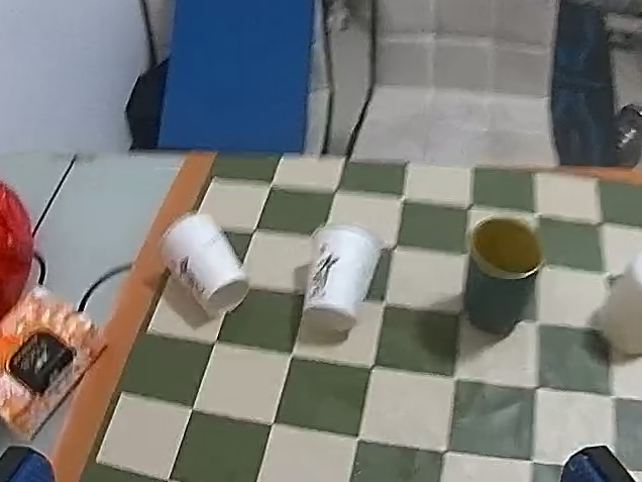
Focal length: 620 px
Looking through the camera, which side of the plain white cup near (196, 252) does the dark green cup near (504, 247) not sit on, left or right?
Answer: left
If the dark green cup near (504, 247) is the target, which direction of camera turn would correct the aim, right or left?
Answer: right
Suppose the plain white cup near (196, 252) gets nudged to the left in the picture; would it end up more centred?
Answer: no
